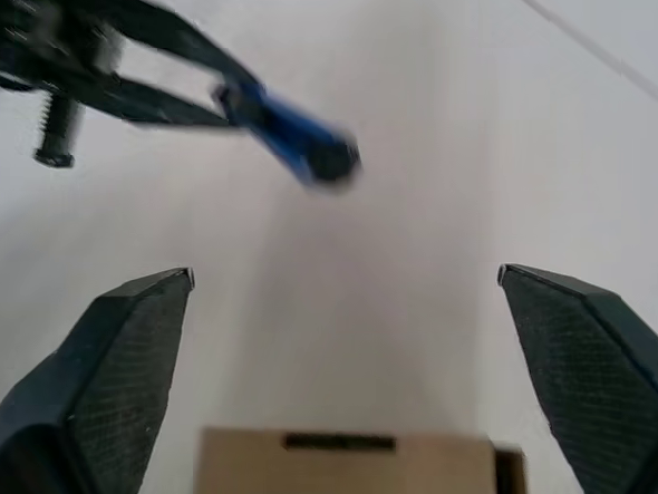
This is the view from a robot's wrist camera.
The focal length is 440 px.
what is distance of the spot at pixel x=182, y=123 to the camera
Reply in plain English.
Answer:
The camera is separated from the spot at pixel x=182, y=123 by 16.5 cm.
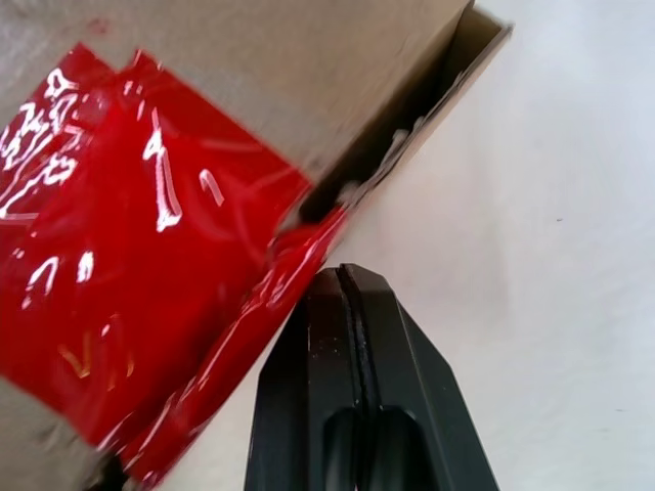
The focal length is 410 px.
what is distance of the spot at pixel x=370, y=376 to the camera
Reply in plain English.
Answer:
The camera is separated from the spot at pixel x=370, y=376 by 6.1 cm.
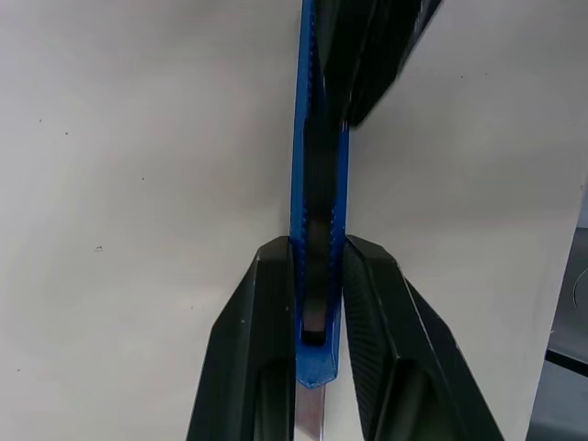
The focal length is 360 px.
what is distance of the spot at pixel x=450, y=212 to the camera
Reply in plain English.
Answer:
The camera is separated from the spot at pixel x=450, y=212 by 10.1 cm.
